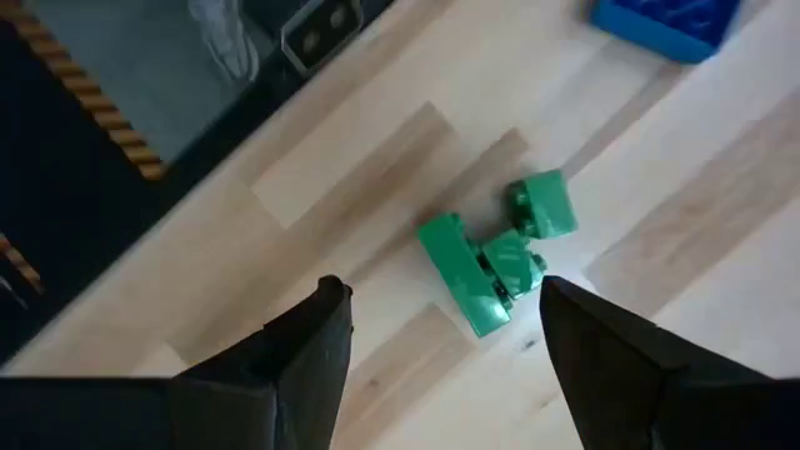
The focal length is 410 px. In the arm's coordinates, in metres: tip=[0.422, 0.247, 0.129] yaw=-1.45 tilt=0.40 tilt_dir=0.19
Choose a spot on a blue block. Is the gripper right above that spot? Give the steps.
Blue block: at (661, 19)
Where the gripper would land: (430, 268)
Gap right in the picture ≈ 0.118 m
Gap up in the picture ≈ 0.129 m
Picture right, in the arm's axes = (cos(yaw), sin(yaw)) = (cos(-1.45), sin(-1.45)) = (0.121, -0.993)
Picture up, in the arm's axes = (-sin(yaw), cos(yaw)) = (0.993, 0.121)
Move = gap right × picture right + gap up × picture up = 0.118 × (0.121, -0.993) + 0.129 × (0.993, 0.121) = (0.142, -0.102) m
Goal = tip + move = (0.422, 0.247) + (0.142, -0.102) = (0.564, 0.145) m
Length of the move = √(0.142² + (-0.102)²) = 0.175 m
Lined up (within 0.02 m)? 0.175 ≥ 0.02, so no
